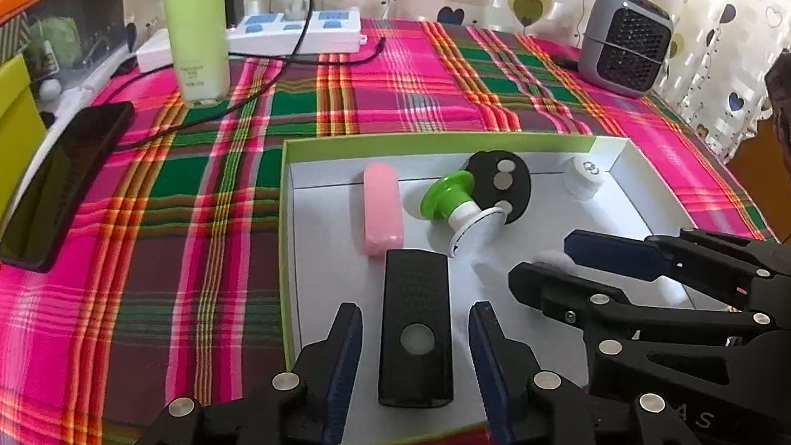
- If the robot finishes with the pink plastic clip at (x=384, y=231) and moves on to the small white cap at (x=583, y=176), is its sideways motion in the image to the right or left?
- right
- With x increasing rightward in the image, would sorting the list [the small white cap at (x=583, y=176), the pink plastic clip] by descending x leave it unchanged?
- yes
